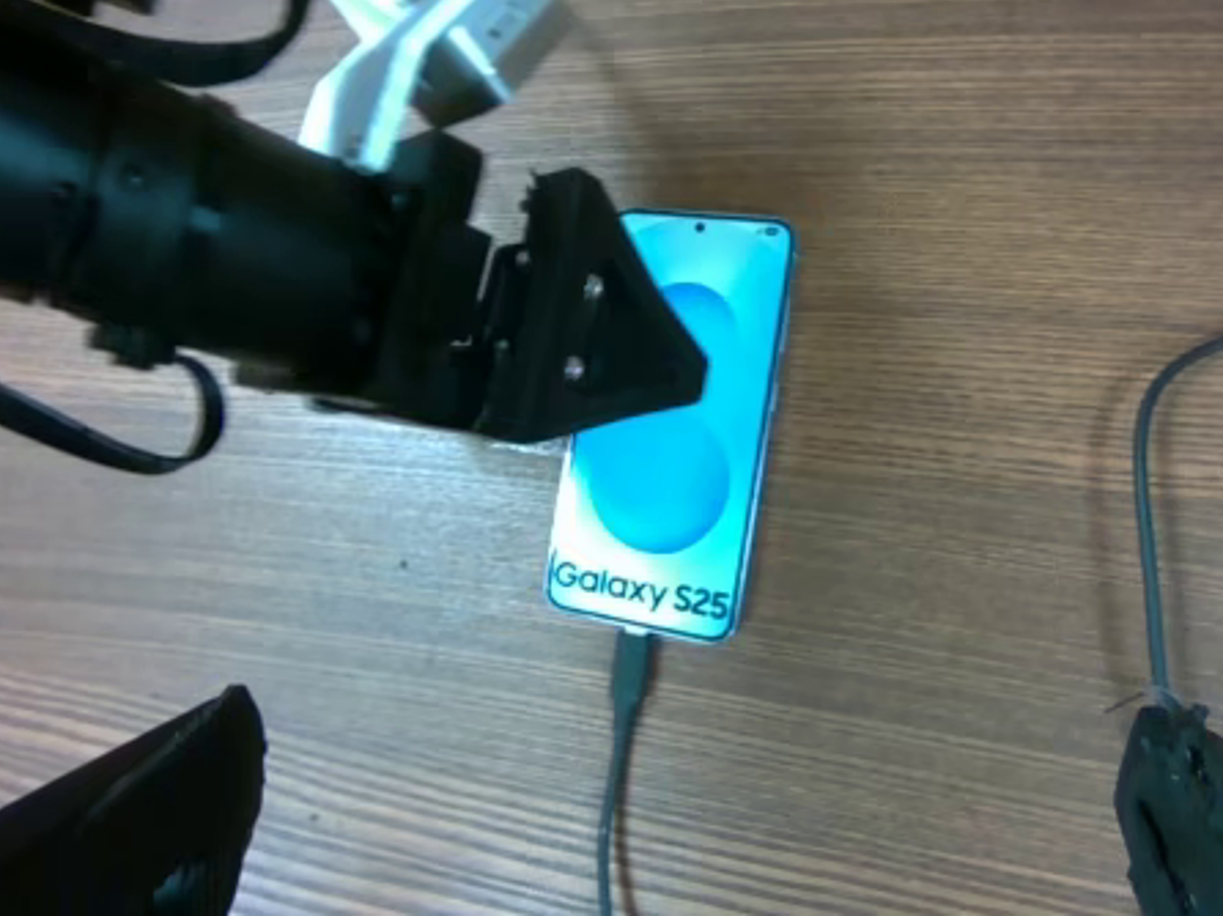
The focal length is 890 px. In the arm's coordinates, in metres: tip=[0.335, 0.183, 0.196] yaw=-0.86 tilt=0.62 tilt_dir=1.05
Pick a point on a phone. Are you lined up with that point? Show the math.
Phone: pixel (662, 473)
Going straight down, the gripper lands at: (841, 617)
Error right in the image ≈ -0.060 m
Error up in the image ≈ 0.048 m
Image right, in the arm's axes = (cos(yaw), sin(yaw)) = (cos(-0.86), sin(-0.86)) = (0.652, -0.758)
Image up, in the arm's axes = (-sin(yaw), cos(yaw)) = (0.758, 0.652)
Move = error right × image right + error up × image up = -0.060 × (0.652, -0.758) + 0.048 × (0.758, 0.652) = (-0.003, 0.077) m
Goal = tip + move = (0.335, 0.183) + (-0.003, 0.077) = (0.332, 0.260) m
Length of the move = √((-0.003)² + 0.077²) = 0.077 m
Lined up (within 0.02 m)? 0.077 ≥ 0.02, so no
